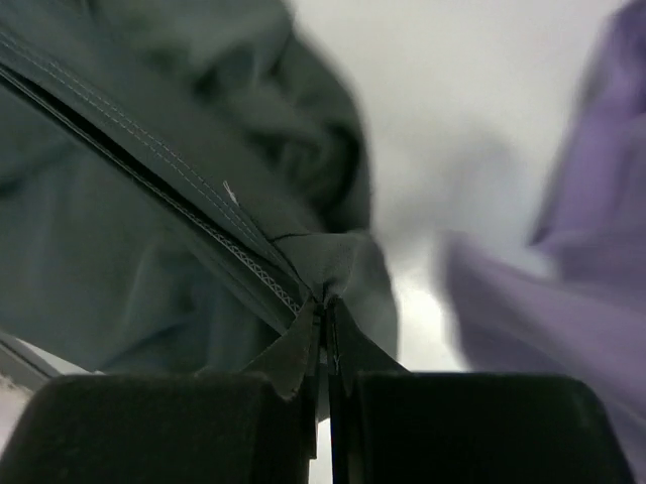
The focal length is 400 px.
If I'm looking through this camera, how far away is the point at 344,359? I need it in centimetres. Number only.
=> 8.7
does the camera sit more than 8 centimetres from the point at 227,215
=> Yes
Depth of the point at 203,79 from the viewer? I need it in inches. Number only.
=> 7.6
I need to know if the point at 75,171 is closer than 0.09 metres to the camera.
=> No
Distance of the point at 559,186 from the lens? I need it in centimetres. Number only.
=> 24.3
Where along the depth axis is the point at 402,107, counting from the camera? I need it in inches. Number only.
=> 9.2
